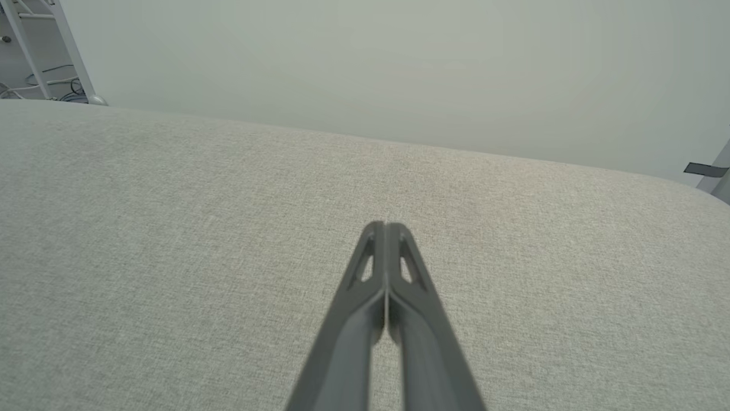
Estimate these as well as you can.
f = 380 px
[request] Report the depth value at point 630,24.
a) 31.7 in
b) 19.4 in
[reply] b
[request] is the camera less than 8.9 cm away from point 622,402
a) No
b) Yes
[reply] a
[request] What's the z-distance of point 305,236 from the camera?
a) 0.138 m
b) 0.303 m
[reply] b
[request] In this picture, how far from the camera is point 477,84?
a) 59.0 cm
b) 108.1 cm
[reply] a
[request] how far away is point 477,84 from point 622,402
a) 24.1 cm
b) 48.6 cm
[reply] b
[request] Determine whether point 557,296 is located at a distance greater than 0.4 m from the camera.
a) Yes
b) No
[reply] b
